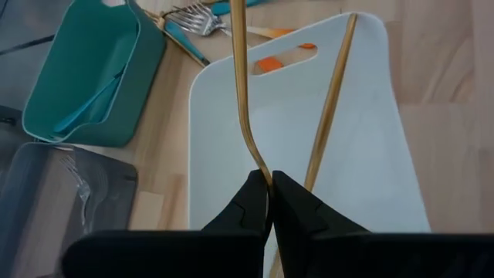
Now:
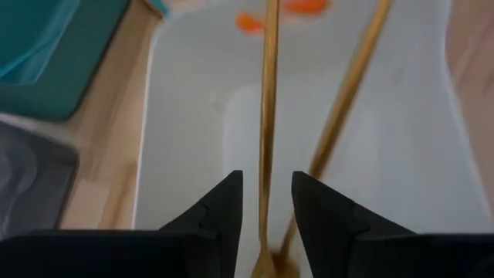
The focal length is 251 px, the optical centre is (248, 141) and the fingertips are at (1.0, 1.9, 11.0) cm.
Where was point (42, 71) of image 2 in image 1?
[109, 112]
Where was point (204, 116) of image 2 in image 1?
[231, 138]
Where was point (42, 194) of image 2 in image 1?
[114, 204]
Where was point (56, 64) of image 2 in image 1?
[118, 105]
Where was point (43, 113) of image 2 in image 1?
[109, 142]
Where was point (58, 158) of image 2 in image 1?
[123, 175]
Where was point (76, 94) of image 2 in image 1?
[132, 124]
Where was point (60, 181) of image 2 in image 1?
[126, 193]
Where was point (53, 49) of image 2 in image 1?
[115, 96]
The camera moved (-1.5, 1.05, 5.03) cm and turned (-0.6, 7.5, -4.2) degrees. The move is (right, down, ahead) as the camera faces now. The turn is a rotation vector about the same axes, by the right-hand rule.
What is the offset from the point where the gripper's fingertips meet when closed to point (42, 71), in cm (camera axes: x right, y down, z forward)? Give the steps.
In image 1: (109, 112)
Lens distortion: small, but the point shifts too little to triangulate reliably
Depth ≈ 21.7 cm
Right of the camera ≈ -18.1 cm
Down from the camera ≈ -6.1 cm
Offset = (right, down, depth) - fingertips = (-18.1, -6.1, 21.7) - (1.0, 1.9, 11.0) = (-19.1, -8.0, 10.7) cm
If I closed now, would that point be between the fingertips? no
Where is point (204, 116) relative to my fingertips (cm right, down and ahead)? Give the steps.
In image 1: (231, 138)
Lens distortion: small
Without the rotation = (231, 138) rotated by (0.6, -7.5, 4.2) degrees = (198, 133)
Parallax in y = 133 - 116 = 17 px
Pixels from centre = 133 - 141 = -8 px
Depth = (focal length * move down - pixels from centre * move ahead) / parallax = (251 * 1.05 - (-8) * 5.03) / 17 = (263.55 - (-40.24)) / 17 = 303.79 / 17 = 17.9 cm
Right of the camera = (x - centre x) * depth / focal length = (204 - 248) * 17.9 / 251 = -3.1 cm
Down from the camera = (y - centre y) * depth / focal length = (116 - 141) * 17.9 / 251 = -1.8 cm
Offset = (right, down, depth) - fingertips = (-3.1, -1.8, 17.9) - (1.0, 1.9, 11.0) = (-4.1, -3.7, 6.9) cm
If I closed now, would that point be between the fingertips? no
